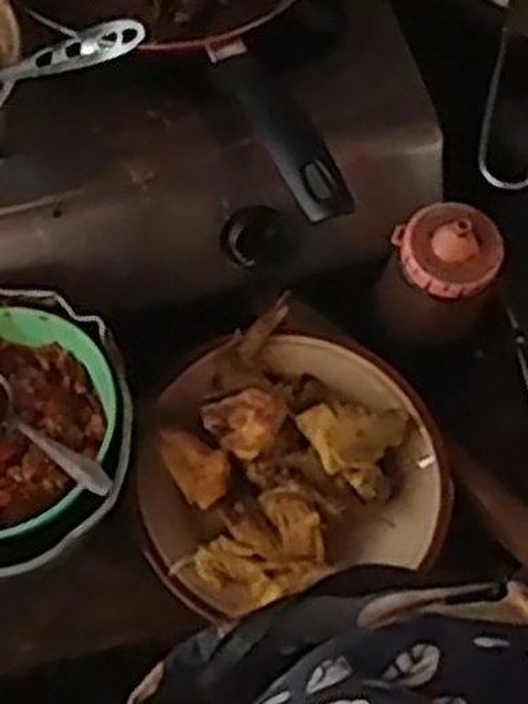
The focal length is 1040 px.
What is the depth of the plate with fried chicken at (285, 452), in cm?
66.9
